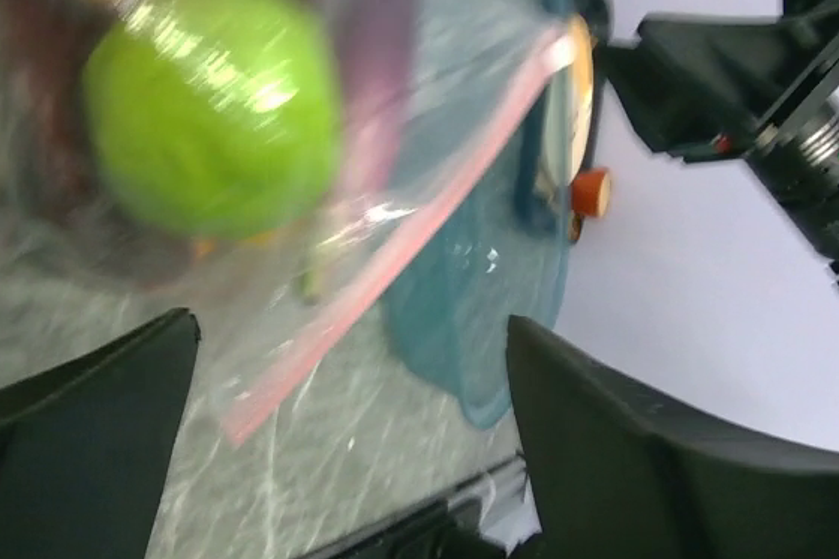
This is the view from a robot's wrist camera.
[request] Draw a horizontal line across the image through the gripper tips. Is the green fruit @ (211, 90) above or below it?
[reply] The green fruit @ (211, 90) appears above the gripper tips in the image.
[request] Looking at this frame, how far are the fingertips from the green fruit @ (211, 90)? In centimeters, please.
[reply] Close to 7.2 centimeters.
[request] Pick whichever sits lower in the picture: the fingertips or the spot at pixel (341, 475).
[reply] In the picture, the spot at pixel (341, 475) appears lower than the fingertips.
